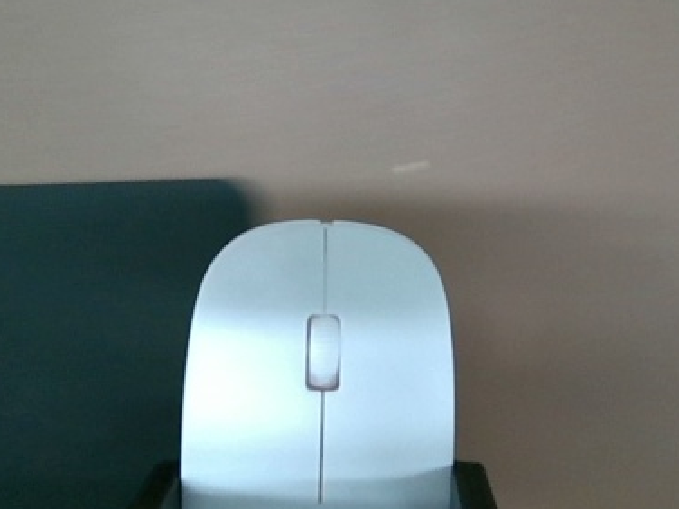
Which of the surface at (228, 44) and the mouse near (322, 408) is at the front, depth-wise? Answer in a sentence.
Answer: Between the mouse near (322, 408) and the surface at (228, 44), the nearer to the camera turns out to be the mouse near (322, 408).
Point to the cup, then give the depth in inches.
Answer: I can't spot any cup.
